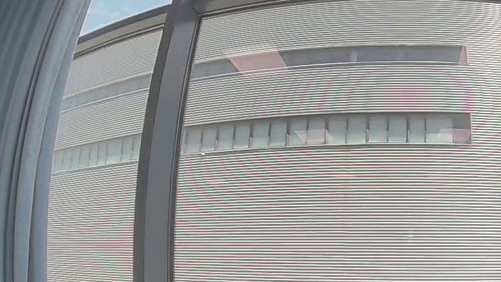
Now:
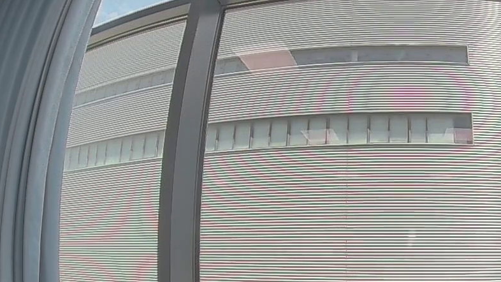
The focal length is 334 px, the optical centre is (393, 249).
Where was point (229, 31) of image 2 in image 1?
[213, 36]
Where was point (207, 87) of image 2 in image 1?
[183, 91]
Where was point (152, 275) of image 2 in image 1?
[131, 273]
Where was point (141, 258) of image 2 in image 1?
[121, 257]
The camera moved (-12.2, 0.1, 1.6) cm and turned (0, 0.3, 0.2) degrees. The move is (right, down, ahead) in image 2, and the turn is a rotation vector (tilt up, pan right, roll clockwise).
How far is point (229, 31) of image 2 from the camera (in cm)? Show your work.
Same point in image 1: (213, 36)
Lens distortion: too large to triangulate
Depth: about 103.6 cm
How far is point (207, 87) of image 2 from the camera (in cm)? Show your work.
Same point in image 1: (183, 91)
Lens distortion: too large to triangulate
Depth: about 101.1 cm
